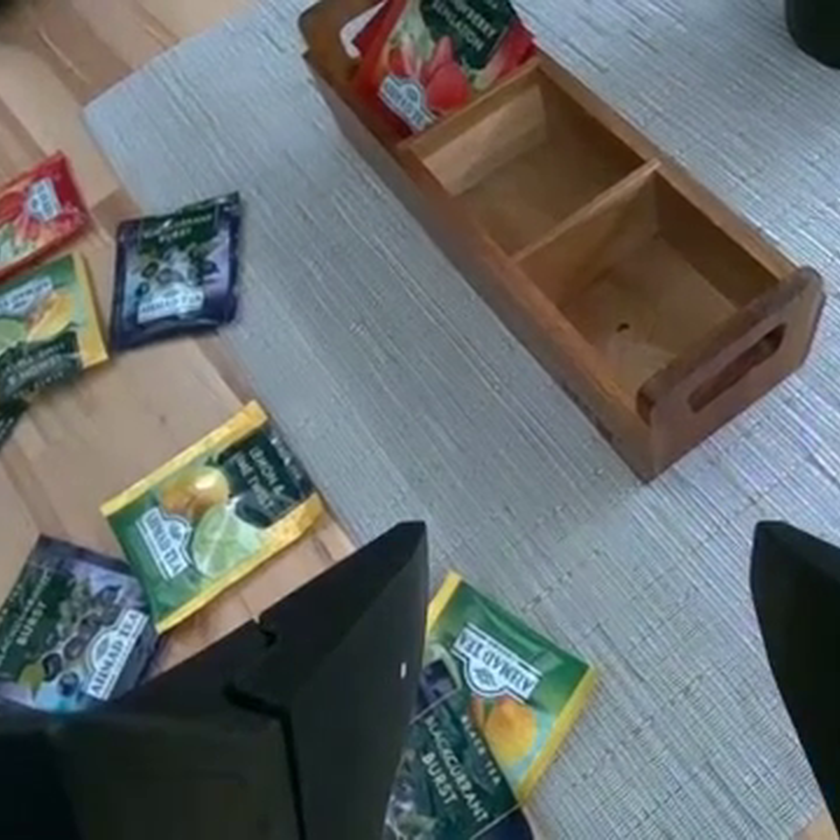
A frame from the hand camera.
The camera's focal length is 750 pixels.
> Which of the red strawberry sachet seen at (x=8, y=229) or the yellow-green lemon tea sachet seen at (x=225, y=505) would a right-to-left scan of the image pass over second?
the red strawberry sachet
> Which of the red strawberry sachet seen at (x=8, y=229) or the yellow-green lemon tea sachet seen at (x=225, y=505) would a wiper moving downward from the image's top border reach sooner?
the red strawberry sachet
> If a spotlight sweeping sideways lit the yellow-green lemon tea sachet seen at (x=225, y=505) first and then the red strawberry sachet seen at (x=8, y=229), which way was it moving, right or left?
left
